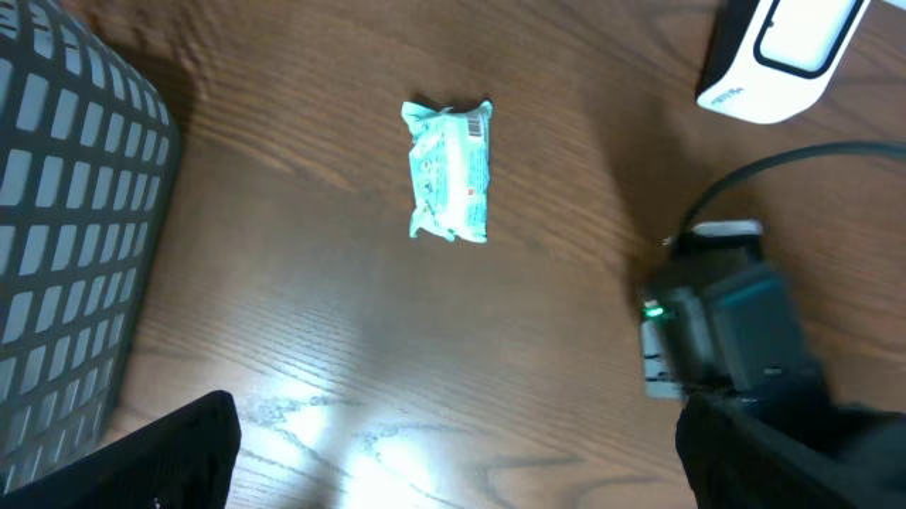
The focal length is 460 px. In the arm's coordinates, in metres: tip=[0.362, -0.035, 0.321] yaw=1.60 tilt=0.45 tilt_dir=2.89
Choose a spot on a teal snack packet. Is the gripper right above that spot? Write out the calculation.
Teal snack packet: at (450, 136)
Going straight down, the gripper lands at: (404, 280)
Gap right in the picture ≈ 0.037 m
Gap up in the picture ≈ 0.124 m
Picture right, in the arm's axes = (cos(yaw), sin(yaw)) = (cos(1.60), sin(1.60)) = (-0.029, 1.000)
Picture up, in the arm's axes = (-sin(yaw), cos(yaw)) = (-1.000, -0.029)
Move = gap right × picture right + gap up × picture up = 0.037 × (-0.029, 1.000) + 0.124 × (-1.000, -0.029) = (-0.125, 0.033) m
Target = tip + move = (0.362, -0.035) + (-0.125, 0.033) = (0.237, -0.002) m
Distance to move = √((-0.125)² + 0.033²) = 0.129 m
Lined up (within 0.02 m)? 0.129 ≥ 0.02, so no
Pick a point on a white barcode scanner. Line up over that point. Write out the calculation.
White barcode scanner: at (782, 37)
Going straight down, the gripper lands at: (404, 280)
Gap right in the picture ≈ 0.302 m
Gap up in the picture ≈ 0.204 m
Picture right, in the arm's axes = (cos(yaw), sin(yaw)) = (cos(1.60), sin(1.60)) = (-0.029, 1.000)
Picture up, in the arm's axes = (-sin(yaw), cos(yaw)) = (-1.000, -0.029)
Move = gap right × picture right + gap up × picture up = 0.302 × (-0.029, 1.000) + 0.204 × (-1.000, -0.029) = (-0.213, 0.296) m
Target = tip + move = (0.362, -0.035) + (-0.213, 0.296) = (0.149, 0.261) m
Distance to move = √((-0.213)² + 0.296²) = 0.365 m
Lined up before the move (within 0.02 m)? 0.365 ≥ 0.02, so no
